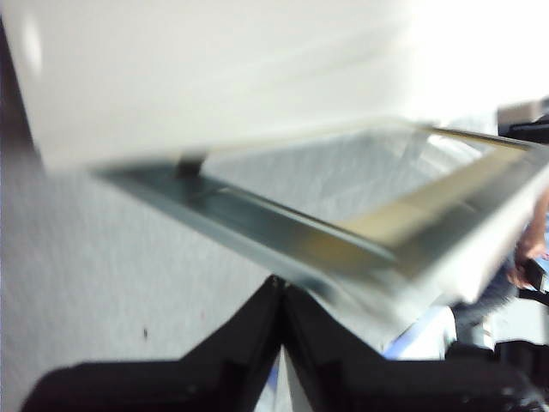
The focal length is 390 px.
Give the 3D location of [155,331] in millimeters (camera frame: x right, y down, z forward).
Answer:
(-80, 80, 248)

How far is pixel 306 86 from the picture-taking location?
0.143m

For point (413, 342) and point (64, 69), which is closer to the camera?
point (64, 69)

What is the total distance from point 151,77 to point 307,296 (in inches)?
3.78

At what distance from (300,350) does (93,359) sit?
7.10 inches

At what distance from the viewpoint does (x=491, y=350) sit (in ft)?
1.913

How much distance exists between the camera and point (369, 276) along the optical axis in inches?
4.49

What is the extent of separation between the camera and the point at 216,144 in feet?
0.535

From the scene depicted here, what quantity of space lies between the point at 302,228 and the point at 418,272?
1.57 inches

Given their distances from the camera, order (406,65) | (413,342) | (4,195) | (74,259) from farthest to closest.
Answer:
(413,342), (74,259), (4,195), (406,65)

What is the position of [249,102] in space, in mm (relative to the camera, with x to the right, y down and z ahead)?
(-12, -39, 146)

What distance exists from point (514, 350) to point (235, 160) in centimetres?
51.3

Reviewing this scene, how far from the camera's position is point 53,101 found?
15.3 cm

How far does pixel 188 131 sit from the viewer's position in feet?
0.514

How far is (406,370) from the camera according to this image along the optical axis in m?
0.055

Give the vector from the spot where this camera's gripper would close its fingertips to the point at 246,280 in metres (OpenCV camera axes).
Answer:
(-0.028, 0.028, 0.182)

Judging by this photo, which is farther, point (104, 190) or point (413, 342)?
point (413, 342)

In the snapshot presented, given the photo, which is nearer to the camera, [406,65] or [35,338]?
[406,65]

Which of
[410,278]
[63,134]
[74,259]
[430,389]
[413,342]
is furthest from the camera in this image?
[413,342]

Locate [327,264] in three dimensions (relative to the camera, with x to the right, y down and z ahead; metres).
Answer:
(0.014, 0.018, 0.118)

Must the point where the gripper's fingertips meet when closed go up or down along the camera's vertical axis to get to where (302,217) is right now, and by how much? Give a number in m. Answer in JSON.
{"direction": "up", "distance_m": 0.026}

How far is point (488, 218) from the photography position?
0.531ft

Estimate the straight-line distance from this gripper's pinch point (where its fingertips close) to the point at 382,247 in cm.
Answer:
3.8

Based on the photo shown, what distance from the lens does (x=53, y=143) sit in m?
0.164

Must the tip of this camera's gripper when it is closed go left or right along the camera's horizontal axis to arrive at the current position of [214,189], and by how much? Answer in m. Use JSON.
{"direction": "left", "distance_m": 0.029}

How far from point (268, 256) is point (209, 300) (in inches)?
6.67

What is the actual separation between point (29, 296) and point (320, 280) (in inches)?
6.44
